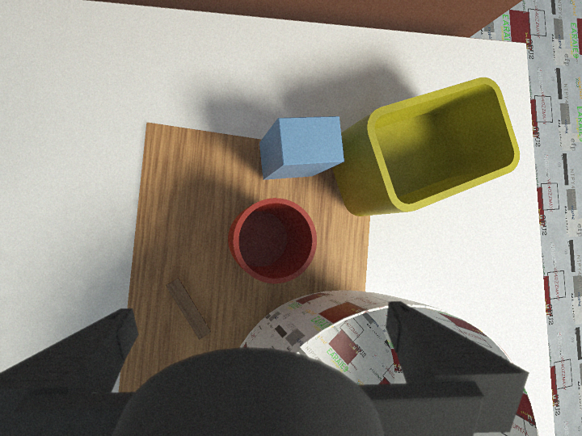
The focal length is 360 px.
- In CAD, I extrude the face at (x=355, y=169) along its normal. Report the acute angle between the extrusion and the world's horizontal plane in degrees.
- 0 degrees
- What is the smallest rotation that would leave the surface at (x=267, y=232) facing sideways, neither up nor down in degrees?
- 90 degrees
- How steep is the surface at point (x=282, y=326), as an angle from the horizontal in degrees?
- 87 degrees
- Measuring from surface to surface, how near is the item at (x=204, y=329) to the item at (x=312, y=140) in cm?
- 14.4 cm
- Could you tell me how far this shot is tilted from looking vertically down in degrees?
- 15 degrees
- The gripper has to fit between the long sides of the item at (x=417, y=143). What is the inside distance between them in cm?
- 9.0 cm
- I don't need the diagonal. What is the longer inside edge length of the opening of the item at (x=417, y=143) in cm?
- 15.2 cm
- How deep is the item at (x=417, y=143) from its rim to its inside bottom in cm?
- 9.7 cm
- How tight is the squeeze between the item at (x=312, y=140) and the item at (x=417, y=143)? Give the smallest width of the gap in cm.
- 2.3 cm
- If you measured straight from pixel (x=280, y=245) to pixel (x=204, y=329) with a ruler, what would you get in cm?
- 12.4 cm
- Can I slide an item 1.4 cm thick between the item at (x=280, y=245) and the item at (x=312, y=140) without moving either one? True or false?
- true
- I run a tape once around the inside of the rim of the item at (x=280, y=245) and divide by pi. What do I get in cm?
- 7.0 cm
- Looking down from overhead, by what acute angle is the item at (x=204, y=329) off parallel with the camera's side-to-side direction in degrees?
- 60 degrees
